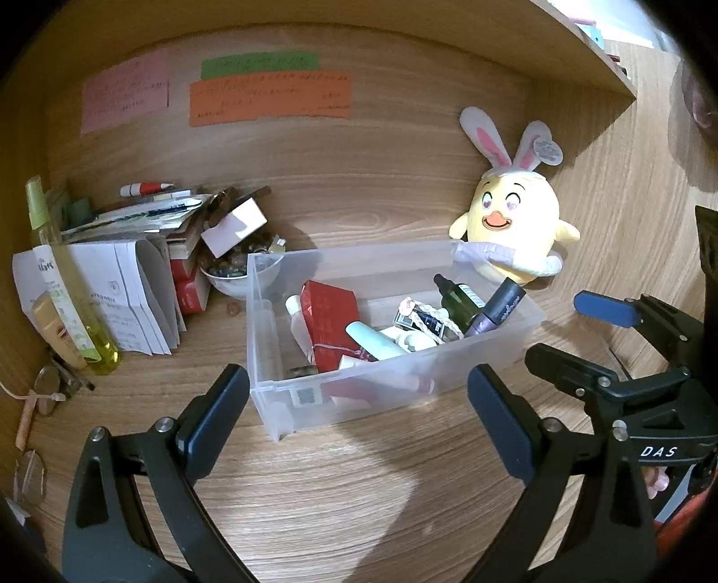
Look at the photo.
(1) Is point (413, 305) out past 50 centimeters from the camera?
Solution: No
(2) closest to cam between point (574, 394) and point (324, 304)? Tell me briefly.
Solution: Point (574, 394) is closer.
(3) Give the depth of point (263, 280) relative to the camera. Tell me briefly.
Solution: 28 centimeters from the camera.
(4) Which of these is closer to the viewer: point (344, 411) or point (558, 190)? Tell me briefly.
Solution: Pretty sure it's point (344, 411).
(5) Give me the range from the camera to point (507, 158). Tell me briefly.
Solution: Depth: 35 centimeters.
